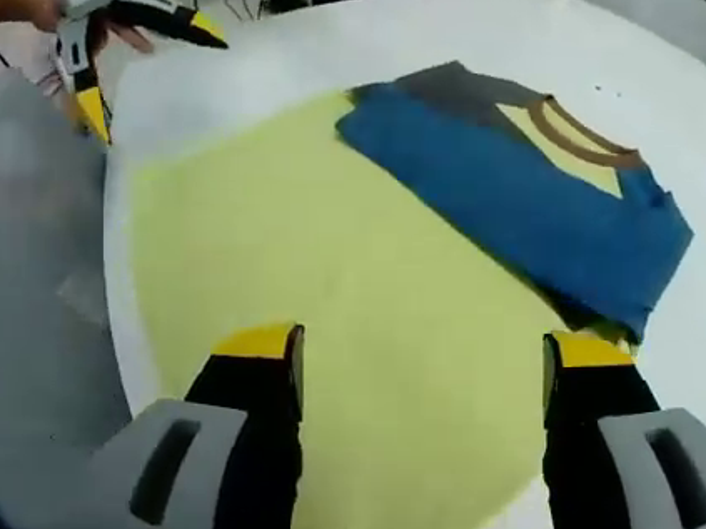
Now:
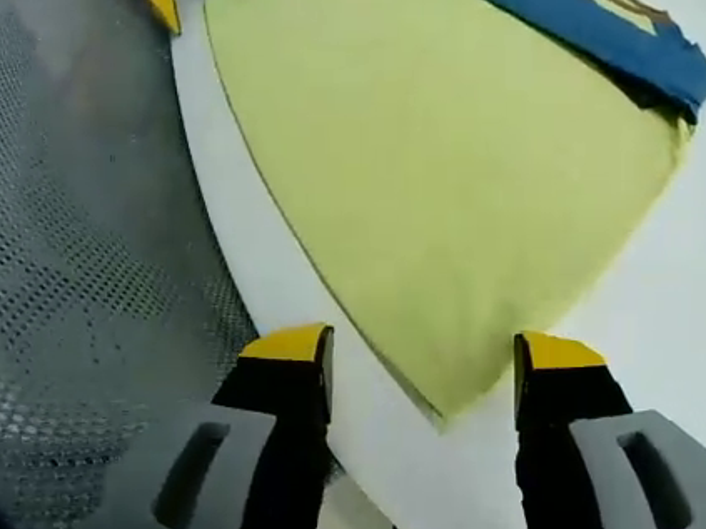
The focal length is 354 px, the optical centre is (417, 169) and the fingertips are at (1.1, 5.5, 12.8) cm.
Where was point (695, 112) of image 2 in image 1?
[641, 327]
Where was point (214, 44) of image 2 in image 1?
[132, 230]
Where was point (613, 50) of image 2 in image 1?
[555, 252]
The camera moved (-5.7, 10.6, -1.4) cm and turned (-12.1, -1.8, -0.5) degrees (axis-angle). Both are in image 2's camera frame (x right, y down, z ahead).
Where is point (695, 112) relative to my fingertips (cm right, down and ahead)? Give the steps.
In image 1: (641, 327)
Lens distortion: too large to triangulate
Depth by eye ≈ 20.1 cm
Right of the camera ≈ 20.6 cm
Down from the camera ≈ -4.3 cm
From the fingertips = (right, down, depth) − fingertips = (20.6, -4.3, 20.1) − (1.1, 5.5, 12.8) = (19.5, -9.8, 7.3) cm
Between the fingers? no
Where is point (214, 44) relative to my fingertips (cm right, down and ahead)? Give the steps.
In image 1: (132, 230)
Lens distortion: too large to triangulate
Depth by eye ≈ 22.5 cm
Right of the camera ≈ -15.5 cm
Down from the camera ≈ -9.6 cm
From the fingertips = (right, down, depth) − fingertips = (-15.5, -9.6, 22.5) − (1.1, 5.5, 12.8) = (-16.6, -15.1, 9.7) cm
Between the fingers? no
